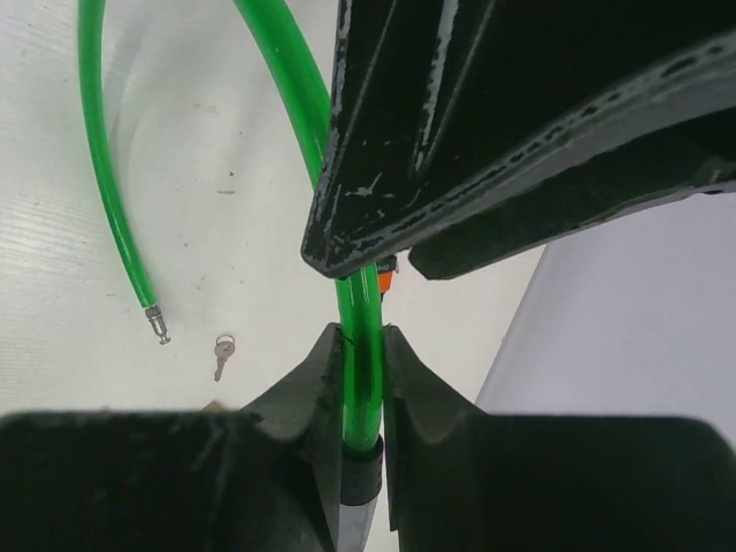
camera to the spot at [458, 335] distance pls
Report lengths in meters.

0.625

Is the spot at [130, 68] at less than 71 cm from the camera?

Yes.

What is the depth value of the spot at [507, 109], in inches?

2.9

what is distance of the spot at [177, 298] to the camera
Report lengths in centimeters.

40.0

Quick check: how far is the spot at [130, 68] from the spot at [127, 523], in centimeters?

37.4

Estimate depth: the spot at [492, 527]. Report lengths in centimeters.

3.3

